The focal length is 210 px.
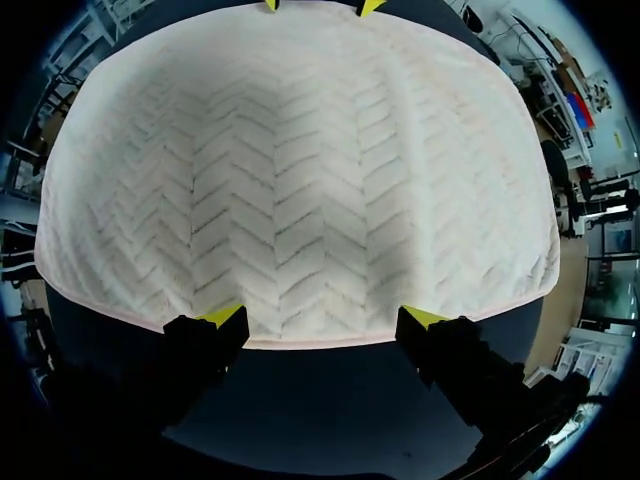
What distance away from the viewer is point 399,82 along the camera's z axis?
14.0cm

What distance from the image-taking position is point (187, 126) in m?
0.120

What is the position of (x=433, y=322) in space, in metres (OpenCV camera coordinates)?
(0.048, 0.037, 0.078)

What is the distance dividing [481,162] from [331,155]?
13.9cm

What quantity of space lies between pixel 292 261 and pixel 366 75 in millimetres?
162

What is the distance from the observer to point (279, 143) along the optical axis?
12.6cm

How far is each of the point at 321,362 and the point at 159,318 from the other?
12.0 cm

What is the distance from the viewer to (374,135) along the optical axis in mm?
133

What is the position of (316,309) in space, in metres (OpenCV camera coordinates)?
(-0.005, 0.043, 0.122)

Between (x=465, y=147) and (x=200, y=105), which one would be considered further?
(x=465, y=147)

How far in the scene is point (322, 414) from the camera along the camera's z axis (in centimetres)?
11.8

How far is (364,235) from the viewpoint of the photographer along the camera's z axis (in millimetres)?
127

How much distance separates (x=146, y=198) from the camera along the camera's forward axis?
0.372ft

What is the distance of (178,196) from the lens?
117mm

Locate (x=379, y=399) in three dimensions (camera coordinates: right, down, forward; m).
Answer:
(0.042, 0.124, 0.123)

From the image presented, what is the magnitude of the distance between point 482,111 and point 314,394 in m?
0.307

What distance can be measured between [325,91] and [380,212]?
0.101 meters

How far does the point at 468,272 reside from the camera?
13.3cm

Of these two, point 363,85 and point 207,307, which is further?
point 363,85

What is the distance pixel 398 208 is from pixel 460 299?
0.280 ft
